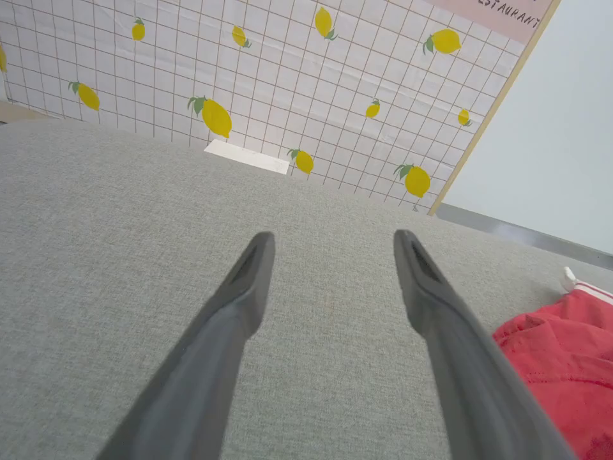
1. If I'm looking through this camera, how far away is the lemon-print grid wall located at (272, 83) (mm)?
~771 mm.
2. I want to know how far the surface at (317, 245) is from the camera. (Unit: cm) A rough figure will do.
~28 cm.
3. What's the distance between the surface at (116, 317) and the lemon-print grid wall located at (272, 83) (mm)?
~723 mm.
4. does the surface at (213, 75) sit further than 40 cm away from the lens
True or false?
True.
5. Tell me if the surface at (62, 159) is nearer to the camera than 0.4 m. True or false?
True.
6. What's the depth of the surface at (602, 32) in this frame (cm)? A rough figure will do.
~79 cm.
